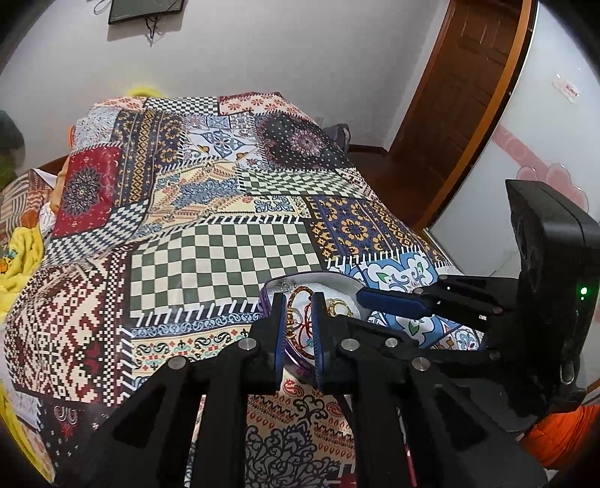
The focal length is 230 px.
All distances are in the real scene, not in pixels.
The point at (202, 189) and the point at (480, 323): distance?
~400 mm
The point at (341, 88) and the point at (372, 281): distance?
~1647 mm
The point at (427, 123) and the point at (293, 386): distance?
~2064 mm
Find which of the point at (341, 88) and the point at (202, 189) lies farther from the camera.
The point at (341, 88), by depth.
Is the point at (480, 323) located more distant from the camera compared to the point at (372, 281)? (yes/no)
no
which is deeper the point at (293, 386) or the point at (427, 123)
That's the point at (427, 123).
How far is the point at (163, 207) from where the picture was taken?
I'd estimate 323 mm.
